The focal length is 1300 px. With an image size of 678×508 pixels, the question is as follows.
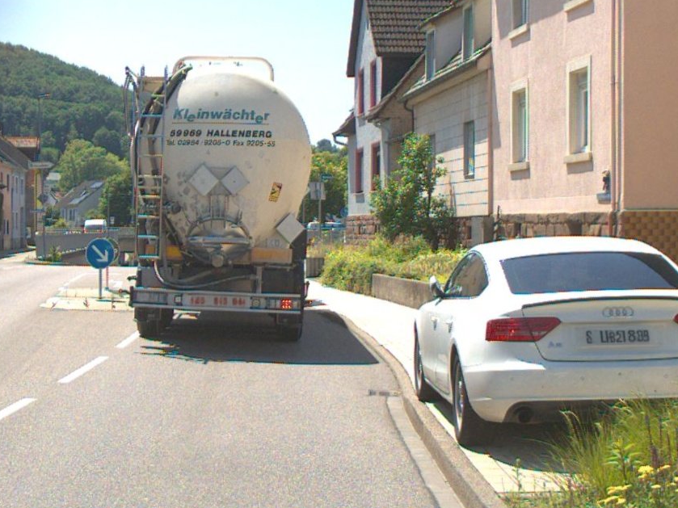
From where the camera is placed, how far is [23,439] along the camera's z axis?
951 centimetres

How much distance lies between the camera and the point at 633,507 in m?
5.76

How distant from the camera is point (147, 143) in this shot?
679 inches

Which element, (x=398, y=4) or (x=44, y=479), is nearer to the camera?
(x=44, y=479)

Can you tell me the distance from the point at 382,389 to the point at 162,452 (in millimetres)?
5047

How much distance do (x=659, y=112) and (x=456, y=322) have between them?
49.2 feet

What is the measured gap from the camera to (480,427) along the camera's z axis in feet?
29.6

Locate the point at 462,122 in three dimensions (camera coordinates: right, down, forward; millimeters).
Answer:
(3176, -3273, 34437)

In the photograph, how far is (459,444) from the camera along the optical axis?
9343mm

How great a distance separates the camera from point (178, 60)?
58.1 feet

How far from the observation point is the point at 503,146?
30.9 metres

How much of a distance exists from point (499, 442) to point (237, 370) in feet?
21.7

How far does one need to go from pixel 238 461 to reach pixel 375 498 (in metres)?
1.40

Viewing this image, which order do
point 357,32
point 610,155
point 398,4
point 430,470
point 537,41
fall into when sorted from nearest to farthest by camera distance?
point 430,470, point 610,155, point 537,41, point 398,4, point 357,32

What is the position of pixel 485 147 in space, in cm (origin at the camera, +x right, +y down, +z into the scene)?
(352, -246, 3214)

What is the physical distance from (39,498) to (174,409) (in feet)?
13.2

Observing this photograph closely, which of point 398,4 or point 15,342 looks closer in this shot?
point 15,342

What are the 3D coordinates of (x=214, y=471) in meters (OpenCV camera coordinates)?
(-0.82, 1.36, 8.54)

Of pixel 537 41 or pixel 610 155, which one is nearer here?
pixel 610 155

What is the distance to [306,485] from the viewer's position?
323 inches

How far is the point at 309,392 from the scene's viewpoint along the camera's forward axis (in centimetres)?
1350

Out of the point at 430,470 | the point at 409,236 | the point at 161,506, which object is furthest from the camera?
the point at 409,236

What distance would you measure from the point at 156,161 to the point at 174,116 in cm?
62
